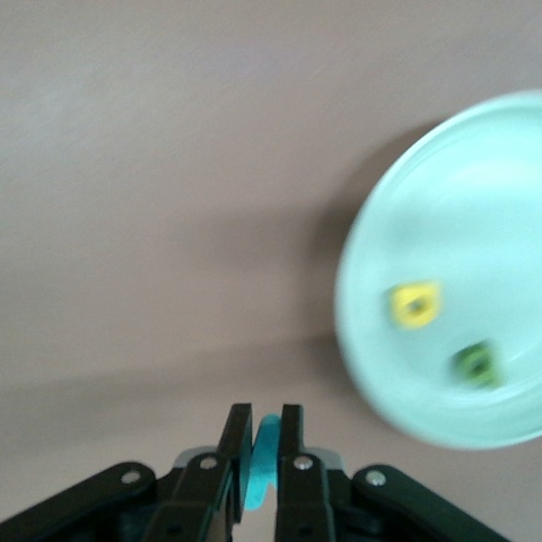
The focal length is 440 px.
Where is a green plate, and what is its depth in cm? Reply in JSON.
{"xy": [516, 211], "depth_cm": 25.0}
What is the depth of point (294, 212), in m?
0.24
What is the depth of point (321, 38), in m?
0.22
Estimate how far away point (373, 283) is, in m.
0.24
